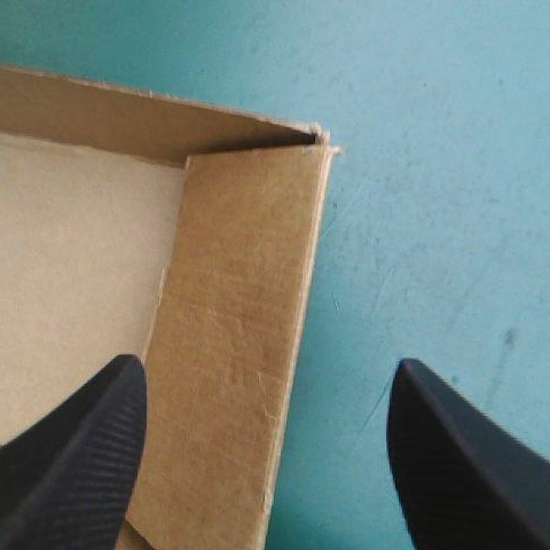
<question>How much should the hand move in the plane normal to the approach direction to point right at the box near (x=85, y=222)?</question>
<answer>The gripper should go 102 mm left and 27 mm down.</answer>
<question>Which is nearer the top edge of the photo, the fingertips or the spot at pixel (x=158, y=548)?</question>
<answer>The fingertips are nearer the top of the photo than the spot at pixel (x=158, y=548).</answer>
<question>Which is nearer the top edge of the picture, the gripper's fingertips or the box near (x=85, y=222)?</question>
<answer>The box near (x=85, y=222) is nearer the top of the picture than the gripper's fingertips.</answer>
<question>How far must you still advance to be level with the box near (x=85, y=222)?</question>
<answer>204 mm along the approach axis.</answer>
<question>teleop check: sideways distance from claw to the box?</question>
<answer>For the box: 102 mm left.</answer>
